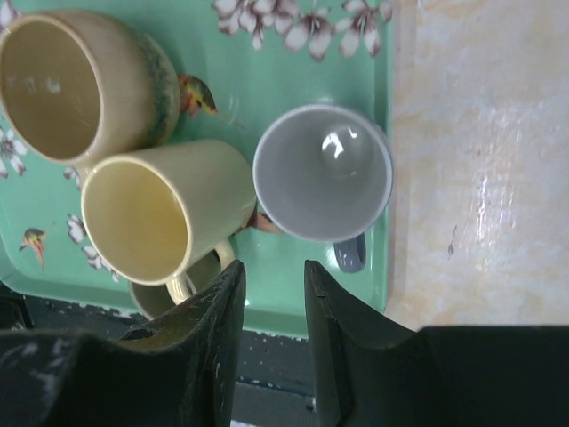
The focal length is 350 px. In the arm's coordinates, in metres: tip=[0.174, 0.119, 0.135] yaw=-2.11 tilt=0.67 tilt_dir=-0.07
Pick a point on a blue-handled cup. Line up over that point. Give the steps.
Blue-handled cup: pixel (323, 165)
Going straight down, the gripper lands at: (298, 238)
Error right in the picture ≈ -0.008 m, after correcting for the viewing angle (in raw pixels, the point is right of the landing spot)
Error up in the picture ≈ 0.027 m
Picture right, in the arm's axes = (cos(yaw), sin(yaw)) = (cos(-2.11), sin(-2.11)) = (-0.513, -0.858)
Picture up, in the arm's axes = (-sin(yaw), cos(yaw)) = (0.858, -0.513)
Move = error right × picture right + error up × picture up = -0.008 × (-0.513, -0.858) + 0.027 × (0.858, -0.513) = (0.027, -0.007) m
New position = tip + move = (0.174, 0.119) + (0.027, -0.007) = (0.201, 0.112) m
Distance to move = √(0.027² + (-0.007)²) = 0.028 m
Lined up before moving (within 0.02 m)? 0.028 ≥ 0.02, so no
